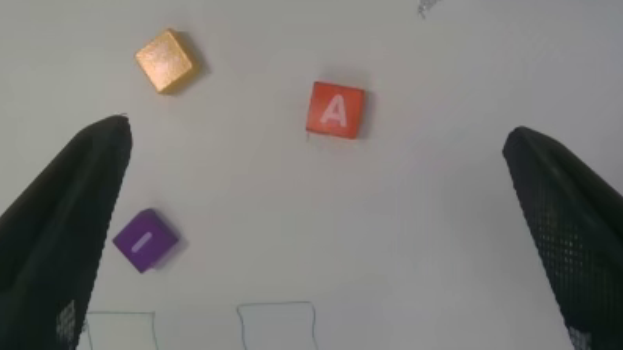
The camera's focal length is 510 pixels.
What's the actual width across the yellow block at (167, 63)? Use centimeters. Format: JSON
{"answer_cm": 2.8}
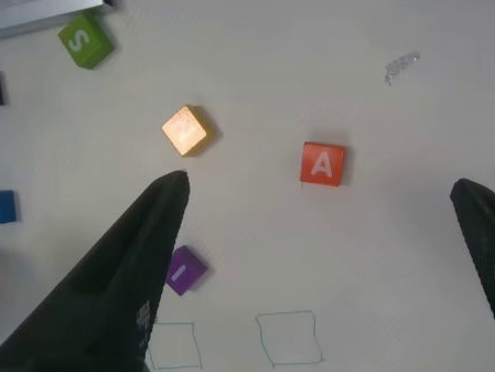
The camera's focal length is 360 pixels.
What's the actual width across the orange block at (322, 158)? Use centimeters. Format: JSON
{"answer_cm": 3.0}
